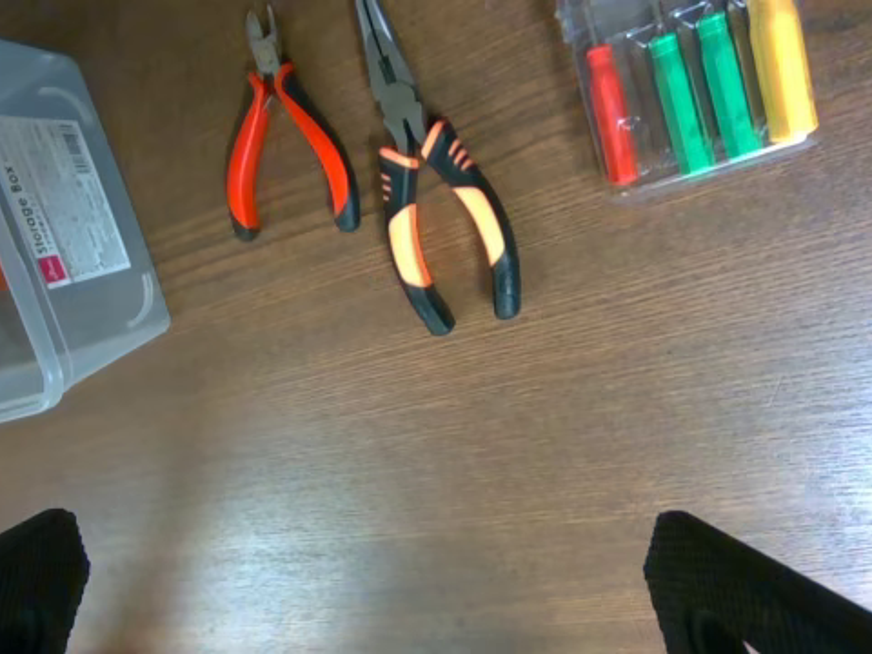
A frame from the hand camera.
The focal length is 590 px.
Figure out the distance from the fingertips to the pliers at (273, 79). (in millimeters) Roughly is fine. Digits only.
243
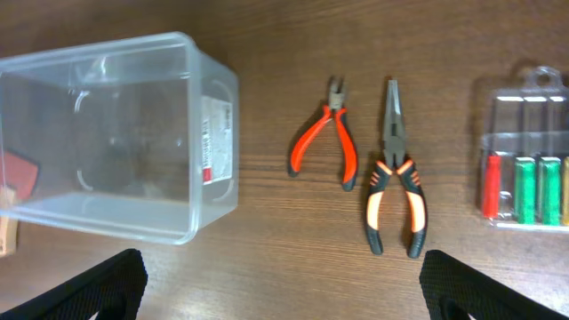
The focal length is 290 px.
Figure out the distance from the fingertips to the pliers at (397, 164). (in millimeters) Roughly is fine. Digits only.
207
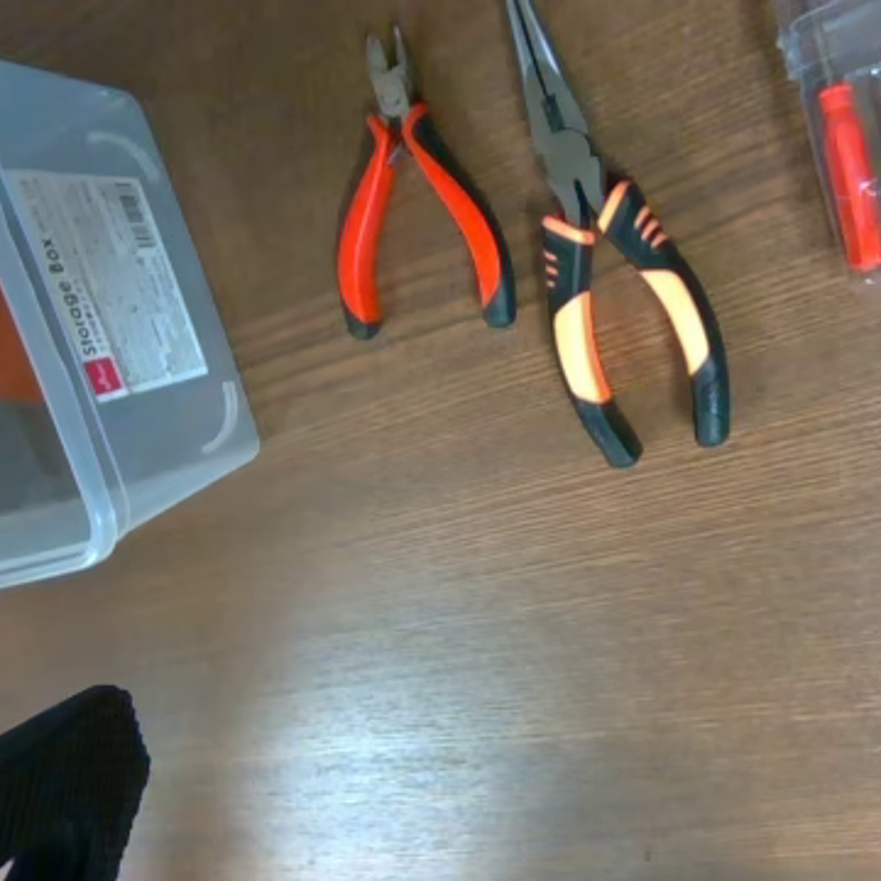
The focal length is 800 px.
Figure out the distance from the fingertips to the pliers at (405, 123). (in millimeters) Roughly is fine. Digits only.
239
